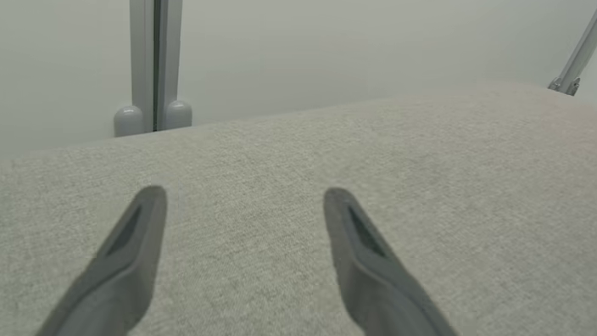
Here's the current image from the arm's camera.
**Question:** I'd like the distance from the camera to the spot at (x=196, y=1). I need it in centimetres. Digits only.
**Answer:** 51.3

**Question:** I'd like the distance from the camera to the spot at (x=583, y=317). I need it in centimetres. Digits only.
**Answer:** 18.3

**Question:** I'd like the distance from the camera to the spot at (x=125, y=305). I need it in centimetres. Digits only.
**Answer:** 7.4

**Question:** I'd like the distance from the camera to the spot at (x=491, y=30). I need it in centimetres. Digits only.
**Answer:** 87.6

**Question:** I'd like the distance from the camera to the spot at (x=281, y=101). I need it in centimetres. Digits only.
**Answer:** 68.5

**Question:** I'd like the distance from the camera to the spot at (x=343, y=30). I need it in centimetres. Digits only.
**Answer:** 67.3

